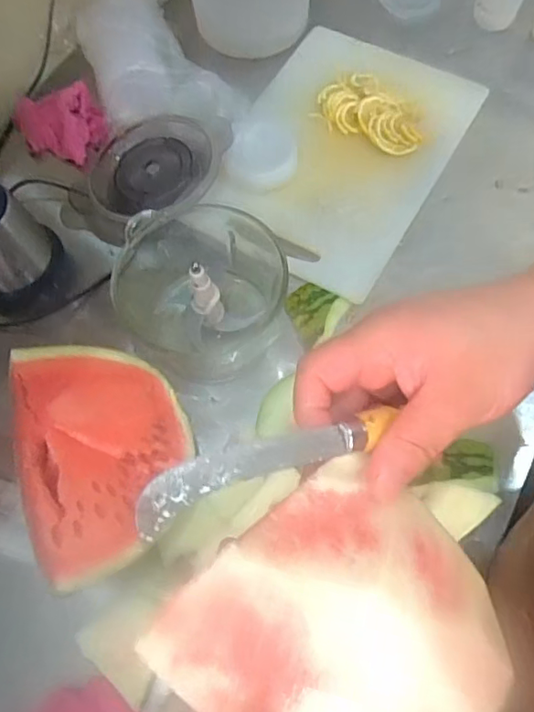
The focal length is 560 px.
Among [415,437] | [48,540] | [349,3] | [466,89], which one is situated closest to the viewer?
[415,437]

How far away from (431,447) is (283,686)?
0.412ft

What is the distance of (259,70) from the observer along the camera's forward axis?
88.2 centimetres

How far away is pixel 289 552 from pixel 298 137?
0.610m

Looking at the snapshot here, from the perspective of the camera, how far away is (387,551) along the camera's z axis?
0.872ft

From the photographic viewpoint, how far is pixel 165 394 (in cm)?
56.2

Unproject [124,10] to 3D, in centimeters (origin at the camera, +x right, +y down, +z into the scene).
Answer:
(-19.4, -47.1, 76.1)

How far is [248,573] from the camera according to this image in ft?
0.830

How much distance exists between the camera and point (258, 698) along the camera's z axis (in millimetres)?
242

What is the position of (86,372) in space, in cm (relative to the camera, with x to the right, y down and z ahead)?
(-17.6, 1.6, 54.4)

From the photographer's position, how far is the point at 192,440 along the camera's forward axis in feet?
1.797

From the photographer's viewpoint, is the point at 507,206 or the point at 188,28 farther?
the point at 188,28

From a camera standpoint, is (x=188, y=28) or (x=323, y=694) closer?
(x=323, y=694)

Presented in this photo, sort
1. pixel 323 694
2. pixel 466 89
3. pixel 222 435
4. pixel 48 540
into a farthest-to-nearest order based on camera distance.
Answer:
pixel 466 89
pixel 222 435
pixel 48 540
pixel 323 694

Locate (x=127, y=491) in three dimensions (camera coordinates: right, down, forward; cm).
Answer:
(-12.6, 12.3, 50.5)

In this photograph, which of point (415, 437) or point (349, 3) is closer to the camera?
point (415, 437)

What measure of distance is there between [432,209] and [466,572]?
21.27 inches

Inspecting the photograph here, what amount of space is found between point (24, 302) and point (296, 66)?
500 mm

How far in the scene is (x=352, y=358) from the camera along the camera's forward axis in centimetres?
27.9

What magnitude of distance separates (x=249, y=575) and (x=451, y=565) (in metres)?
0.098

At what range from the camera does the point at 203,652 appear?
0.248 meters

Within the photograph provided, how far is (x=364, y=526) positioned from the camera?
0.271 meters

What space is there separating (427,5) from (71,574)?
913 millimetres
